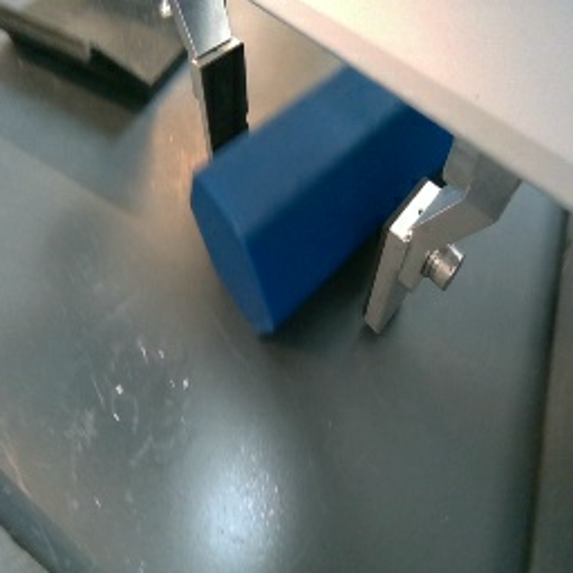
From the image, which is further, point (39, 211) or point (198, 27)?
point (39, 211)

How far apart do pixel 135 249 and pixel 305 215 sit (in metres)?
0.084

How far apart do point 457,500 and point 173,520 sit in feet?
0.290

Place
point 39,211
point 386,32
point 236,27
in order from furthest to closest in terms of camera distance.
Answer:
point 236,27
point 39,211
point 386,32

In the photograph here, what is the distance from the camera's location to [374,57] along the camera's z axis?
72 millimetres

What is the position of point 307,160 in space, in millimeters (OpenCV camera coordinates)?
(8, -29, 106)

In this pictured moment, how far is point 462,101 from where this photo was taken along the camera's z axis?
63mm

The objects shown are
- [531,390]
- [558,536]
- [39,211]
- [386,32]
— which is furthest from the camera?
[39,211]

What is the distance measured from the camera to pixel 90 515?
4.29 inches

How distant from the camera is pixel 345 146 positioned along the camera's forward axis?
109 millimetres

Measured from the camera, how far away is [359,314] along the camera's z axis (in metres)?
0.135

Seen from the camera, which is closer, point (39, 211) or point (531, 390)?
point (531, 390)

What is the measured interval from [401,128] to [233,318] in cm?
8.0

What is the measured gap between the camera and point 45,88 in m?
0.202

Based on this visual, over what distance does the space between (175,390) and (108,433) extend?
2.4 centimetres

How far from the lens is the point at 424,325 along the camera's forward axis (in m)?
0.132

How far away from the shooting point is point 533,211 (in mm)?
153

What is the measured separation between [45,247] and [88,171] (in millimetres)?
36

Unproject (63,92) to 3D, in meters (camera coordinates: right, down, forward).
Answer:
(-0.125, -0.084, 0.200)

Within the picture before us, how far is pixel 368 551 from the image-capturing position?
103mm

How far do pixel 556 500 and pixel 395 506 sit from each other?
43 mm

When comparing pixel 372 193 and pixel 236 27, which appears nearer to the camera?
pixel 372 193

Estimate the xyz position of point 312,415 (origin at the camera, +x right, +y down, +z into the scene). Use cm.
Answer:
(1.1, 3.3, 12.0)
